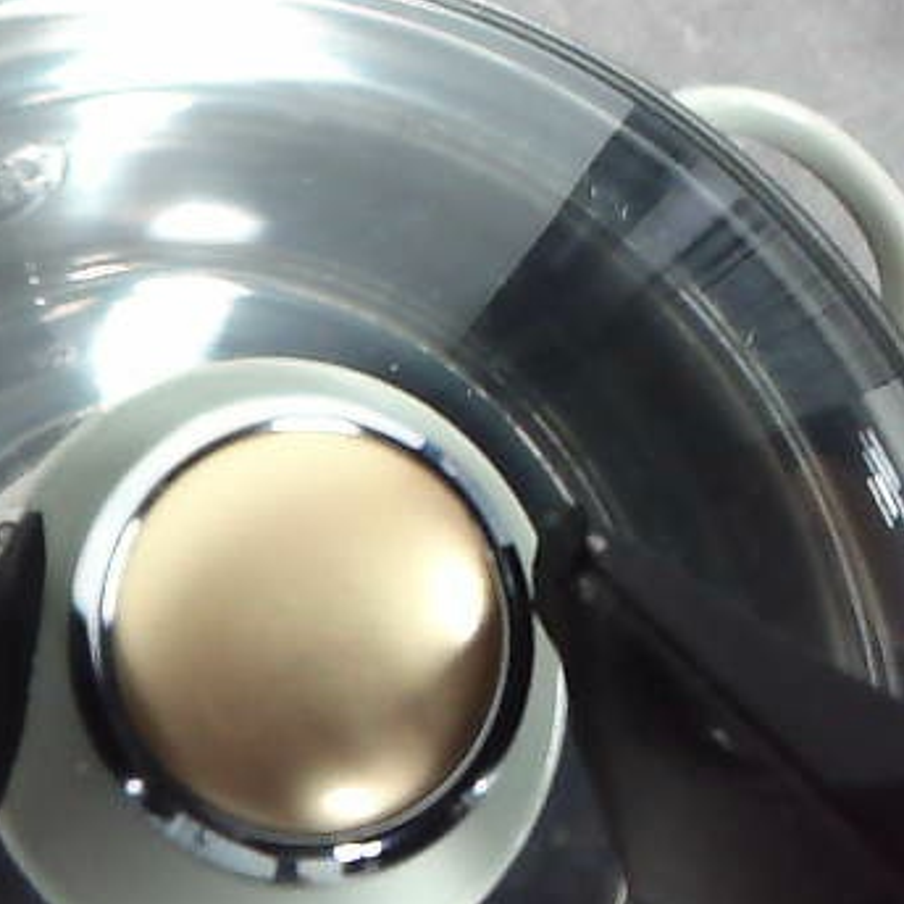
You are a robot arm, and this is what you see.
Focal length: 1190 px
Q: Which way, left or right, should the view swing so the shot moves off the lid at (17, 193) and onto the round knob at (308, 605)?
A: Right.
Q: If objects are stored in an array ordered by image column, with index 0 at the left, which gets the last index: the lid at (17, 193) or the pot handle at (763, 119)?
A: The pot handle.
Q: If a cord tied at the lens exactly reached the round knob at (308, 605), would it be too short for the pot handle at (763, 119)?
A: Yes.
Q: In a depth visualization where nearer surfaces are drawn brighter, which would appear darker, the lid at (17, 193) or the round knob at (308, 605)?
A: The lid.
Q: Which one, the pot handle at (763, 119) or the round knob at (308, 605), is not the rightmost of the two?
A: The round knob.
